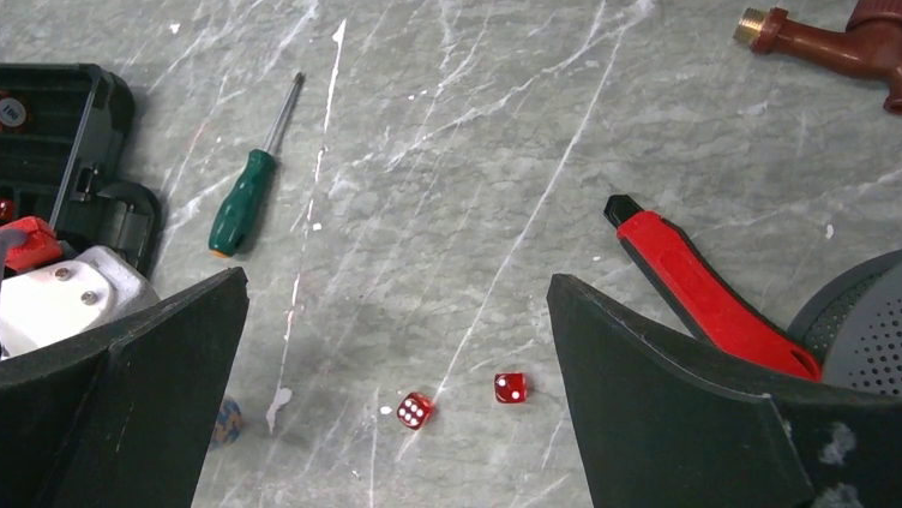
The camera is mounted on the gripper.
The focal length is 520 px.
With respect to the fingers, the green-handled screwdriver near (x=241, y=204) is located on the left.
Measured along the approach axis, the fingertips are short of the red die near (x=418, y=406) by 4 cm.
The green-handled screwdriver near (x=241, y=204) lies ahead of the gripper tips, along the gripper axis, by 18 cm.
